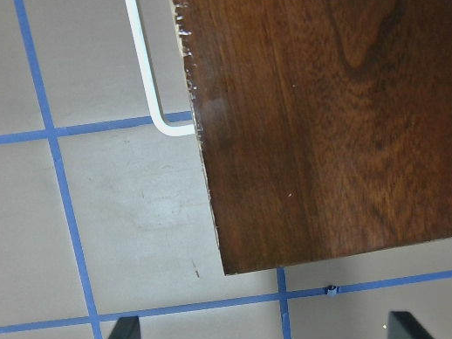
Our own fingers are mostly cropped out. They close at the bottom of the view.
Q: How far apart are the jaw tips and the white handle?
A: 18.0 centimetres
